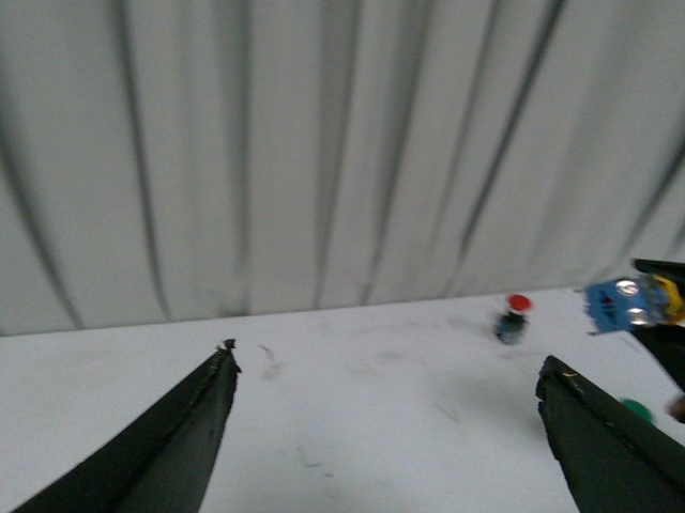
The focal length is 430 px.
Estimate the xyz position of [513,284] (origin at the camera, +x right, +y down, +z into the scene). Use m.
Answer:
(0.313, 0.042, 0.784)

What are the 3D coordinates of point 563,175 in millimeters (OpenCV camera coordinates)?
(338, -133, 652)

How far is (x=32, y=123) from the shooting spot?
44.1cm

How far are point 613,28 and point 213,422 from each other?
26.16 inches

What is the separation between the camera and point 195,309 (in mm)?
646

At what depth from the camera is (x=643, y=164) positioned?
2.222 feet

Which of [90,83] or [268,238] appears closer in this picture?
[90,83]

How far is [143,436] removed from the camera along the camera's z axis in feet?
0.229

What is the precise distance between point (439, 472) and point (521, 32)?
51.9 cm

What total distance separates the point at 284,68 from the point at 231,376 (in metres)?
0.433

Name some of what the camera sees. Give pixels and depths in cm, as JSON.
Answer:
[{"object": "red button", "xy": [519, 302], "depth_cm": 65.1}]

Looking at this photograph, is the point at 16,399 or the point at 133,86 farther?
the point at 16,399

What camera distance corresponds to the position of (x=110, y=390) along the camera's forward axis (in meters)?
0.534

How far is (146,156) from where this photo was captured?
0.487 meters

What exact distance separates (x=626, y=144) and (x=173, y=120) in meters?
0.647

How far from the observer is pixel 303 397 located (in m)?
0.555

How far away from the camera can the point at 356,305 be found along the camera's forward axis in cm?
72.4

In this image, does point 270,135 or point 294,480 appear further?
point 270,135
